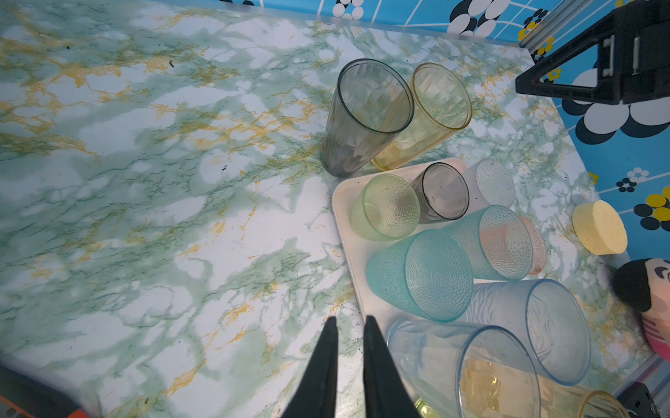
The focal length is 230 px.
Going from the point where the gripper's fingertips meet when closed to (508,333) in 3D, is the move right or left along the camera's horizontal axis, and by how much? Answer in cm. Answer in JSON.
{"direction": "right", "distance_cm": 13.4}

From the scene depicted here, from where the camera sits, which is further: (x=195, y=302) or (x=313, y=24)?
(x=313, y=24)

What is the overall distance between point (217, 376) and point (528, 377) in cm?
28.9

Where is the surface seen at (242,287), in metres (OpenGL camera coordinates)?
(-0.123, -0.101, -0.269)

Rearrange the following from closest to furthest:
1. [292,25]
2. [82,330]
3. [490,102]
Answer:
1. [82,330]
2. [292,25]
3. [490,102]

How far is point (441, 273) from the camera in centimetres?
22.4

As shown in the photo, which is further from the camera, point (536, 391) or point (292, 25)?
point (292, 25)

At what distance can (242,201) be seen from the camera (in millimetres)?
296

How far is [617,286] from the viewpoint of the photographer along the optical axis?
1.524 ft

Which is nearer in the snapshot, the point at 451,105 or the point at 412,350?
the point at 412,350

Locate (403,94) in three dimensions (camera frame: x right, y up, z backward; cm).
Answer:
(5.8, 9.9, -25.2)

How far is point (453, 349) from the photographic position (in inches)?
7.48

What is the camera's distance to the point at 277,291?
0.917 ft

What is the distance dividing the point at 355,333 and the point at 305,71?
0.37 metres

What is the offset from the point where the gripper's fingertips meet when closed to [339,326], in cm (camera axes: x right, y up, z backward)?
(-1.2, -10.3, -19.6)

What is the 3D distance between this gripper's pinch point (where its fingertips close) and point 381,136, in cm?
16.6

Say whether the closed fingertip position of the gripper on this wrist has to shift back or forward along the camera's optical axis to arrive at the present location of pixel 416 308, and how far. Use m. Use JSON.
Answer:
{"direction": "forward", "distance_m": 0.112}

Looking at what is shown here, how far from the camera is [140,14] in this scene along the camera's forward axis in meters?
0.32

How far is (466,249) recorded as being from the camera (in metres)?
0.26

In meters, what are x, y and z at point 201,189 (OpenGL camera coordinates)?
(-0.180, 0.005, -0.285)

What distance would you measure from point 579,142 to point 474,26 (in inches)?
15.78

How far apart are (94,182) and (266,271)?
8.03 inches

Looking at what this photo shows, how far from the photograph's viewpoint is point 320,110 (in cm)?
37.2

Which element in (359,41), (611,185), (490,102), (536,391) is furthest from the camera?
(611,185)

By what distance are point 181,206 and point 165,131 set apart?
9.4 cm

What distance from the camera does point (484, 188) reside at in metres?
0.32

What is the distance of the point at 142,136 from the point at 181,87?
7.8 cm
